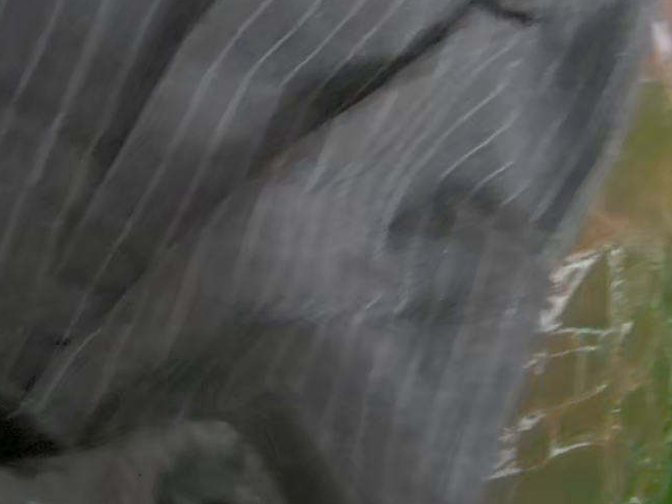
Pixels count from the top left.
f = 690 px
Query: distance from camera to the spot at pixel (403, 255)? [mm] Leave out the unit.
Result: 243
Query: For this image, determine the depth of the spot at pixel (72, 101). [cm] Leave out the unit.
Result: 16.7
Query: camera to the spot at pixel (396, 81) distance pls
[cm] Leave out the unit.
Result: 21.4
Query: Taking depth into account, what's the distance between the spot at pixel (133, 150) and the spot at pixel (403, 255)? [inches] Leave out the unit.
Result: 4.1
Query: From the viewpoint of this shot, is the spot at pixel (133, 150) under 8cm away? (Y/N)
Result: N
